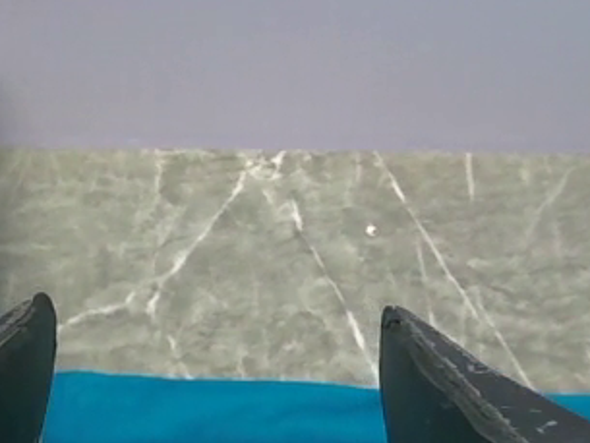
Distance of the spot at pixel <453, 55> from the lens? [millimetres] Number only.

619

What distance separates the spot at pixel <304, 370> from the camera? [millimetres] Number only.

507

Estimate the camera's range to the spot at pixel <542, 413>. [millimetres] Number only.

94

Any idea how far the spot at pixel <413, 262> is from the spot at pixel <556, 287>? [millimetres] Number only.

119

